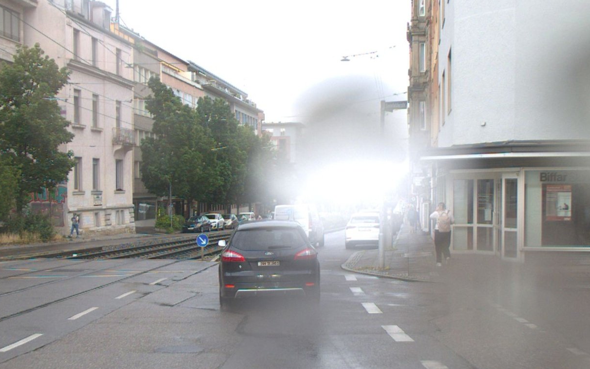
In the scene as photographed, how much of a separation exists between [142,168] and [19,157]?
2860 cm

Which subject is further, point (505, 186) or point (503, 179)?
point (505, 186)

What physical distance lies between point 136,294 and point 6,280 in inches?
188

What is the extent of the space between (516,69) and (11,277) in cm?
1345

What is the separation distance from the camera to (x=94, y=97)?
5483cm

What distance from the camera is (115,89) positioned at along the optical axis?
58.8 m

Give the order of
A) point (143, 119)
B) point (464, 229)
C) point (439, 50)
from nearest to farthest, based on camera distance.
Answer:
point (464, 229), point (439, 50), point (143, 119)

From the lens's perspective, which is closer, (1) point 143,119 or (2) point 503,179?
(2) point 503,179

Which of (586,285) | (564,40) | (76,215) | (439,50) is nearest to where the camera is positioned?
(586,285)

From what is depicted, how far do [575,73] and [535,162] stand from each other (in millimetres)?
2207

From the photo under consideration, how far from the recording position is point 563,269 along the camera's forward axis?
63.5 feet

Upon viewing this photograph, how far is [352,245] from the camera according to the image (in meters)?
32.9

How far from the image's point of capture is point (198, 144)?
7587 cm

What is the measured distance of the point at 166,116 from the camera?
69.5 metres

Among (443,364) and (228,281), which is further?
(228,281)

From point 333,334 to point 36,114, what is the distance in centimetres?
3423

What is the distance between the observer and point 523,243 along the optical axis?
19.9 metres

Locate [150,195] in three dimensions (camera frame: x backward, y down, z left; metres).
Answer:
(-78.58, 1.09, 14.56)

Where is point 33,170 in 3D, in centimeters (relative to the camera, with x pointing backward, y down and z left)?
(-4299, -72, 1444)

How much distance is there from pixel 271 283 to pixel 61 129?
34895mm

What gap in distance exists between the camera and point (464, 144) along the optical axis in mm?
21202

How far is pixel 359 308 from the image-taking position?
44.6ft

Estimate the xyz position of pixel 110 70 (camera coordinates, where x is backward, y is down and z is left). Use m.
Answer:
(-57.96, -7.97, 13.58)
